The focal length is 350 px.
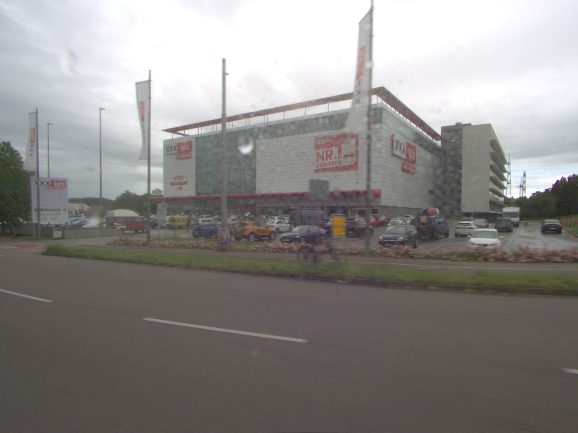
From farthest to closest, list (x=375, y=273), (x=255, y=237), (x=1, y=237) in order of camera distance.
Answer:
(x=1, y=237), (x=255, y=237), (x=375, y=273)

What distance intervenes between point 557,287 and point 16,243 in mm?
34243

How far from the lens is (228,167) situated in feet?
62.9

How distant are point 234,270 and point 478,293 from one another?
25.0 ft

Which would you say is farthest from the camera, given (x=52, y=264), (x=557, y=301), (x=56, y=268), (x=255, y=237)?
(x=255, y=237)

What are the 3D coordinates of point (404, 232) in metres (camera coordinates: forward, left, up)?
(23.66, -7.85, -1.04)

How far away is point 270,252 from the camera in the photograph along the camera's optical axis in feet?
57.7

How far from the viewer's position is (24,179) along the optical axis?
135 feet

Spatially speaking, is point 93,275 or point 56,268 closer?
point 93,275

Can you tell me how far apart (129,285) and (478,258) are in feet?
38.2

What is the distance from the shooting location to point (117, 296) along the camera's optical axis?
804 cm

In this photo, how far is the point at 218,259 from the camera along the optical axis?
46.7 ft

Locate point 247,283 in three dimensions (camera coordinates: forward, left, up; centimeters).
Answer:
(978, 112, -178)

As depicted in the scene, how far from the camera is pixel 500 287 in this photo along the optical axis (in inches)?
314

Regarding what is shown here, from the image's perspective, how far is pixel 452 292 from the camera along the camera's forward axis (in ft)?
26.7

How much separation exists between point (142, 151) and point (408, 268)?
20.5m

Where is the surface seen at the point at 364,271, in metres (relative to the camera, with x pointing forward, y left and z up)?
(10.49, -2.28, -1.58)

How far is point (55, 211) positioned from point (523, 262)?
39313mm

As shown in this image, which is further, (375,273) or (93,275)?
(93,275)

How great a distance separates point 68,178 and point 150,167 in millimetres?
18044

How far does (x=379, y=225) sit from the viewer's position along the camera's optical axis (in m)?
52.3

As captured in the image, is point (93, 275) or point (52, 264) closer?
point (93, 275)

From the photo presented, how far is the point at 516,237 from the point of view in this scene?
32.7m
